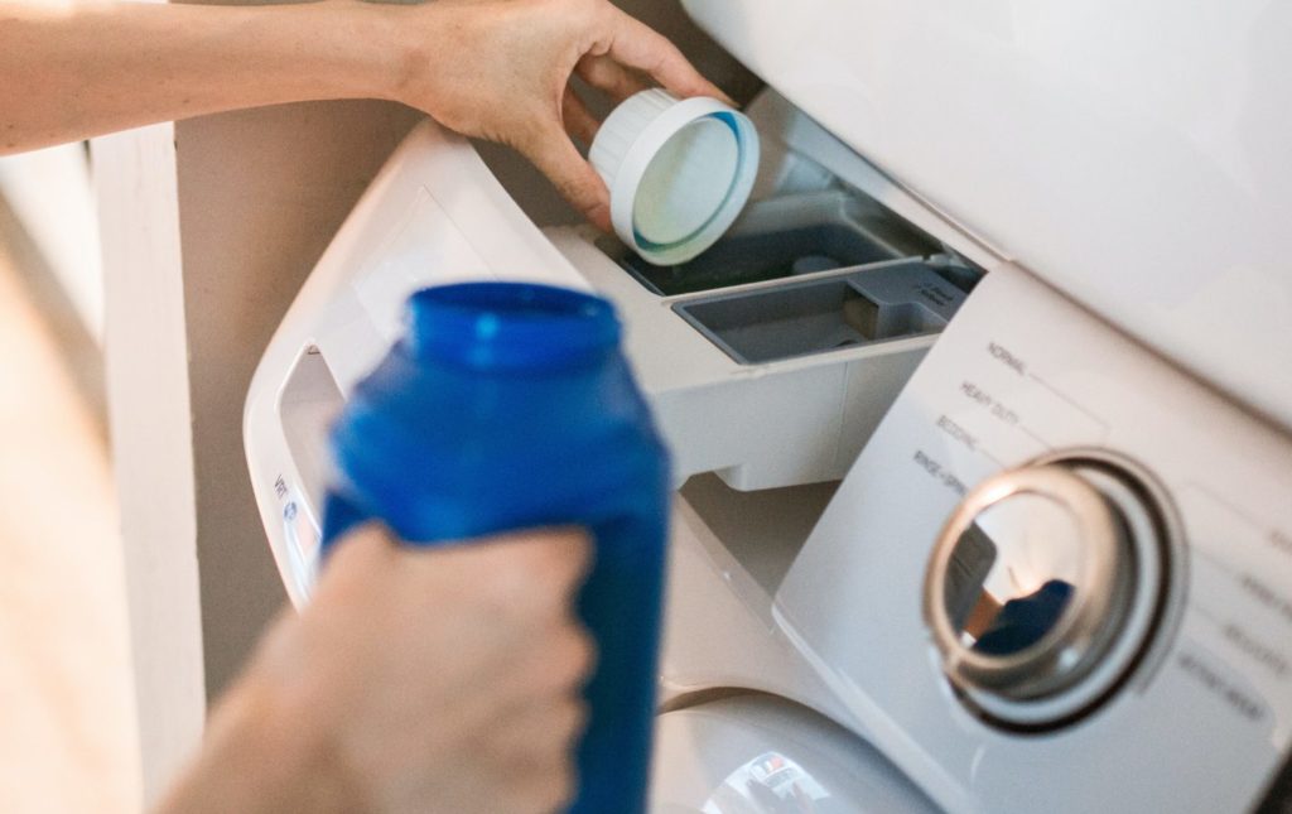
Query: Find the real distance, not the image one, between the detergent drawer at [364, 319] and the white measuring cap at [675, 172]. Measure in centimetres.
Result: Best guess: 13.0 cm.
Query: What's the grasp width for the knob dial at [1042, 588]? Measure in centimetres.
Result: About 7.4 cm.
Query: Grasp planning: width of the silver knob ring at [1074, 616]? Measure in centimetres.
Result: 6.4 cm wide.
Query: In the real world, how wide is the white measuring cap at [675, 172]? Measure in centimetres.
Result: About 6.0 cm, judging by the image.
Query: If you measured from the camera, would the white measuring cap at [675, 172] or the silver knob ring at [1074, 616] be closer?
Result: Closer: the silver knob ring
Query: Compute the depth of the detergent drawer at [364, 319] in camera coordinates. Measure in centimetres.
Result: It's roughly 66.5 cm from the lens.
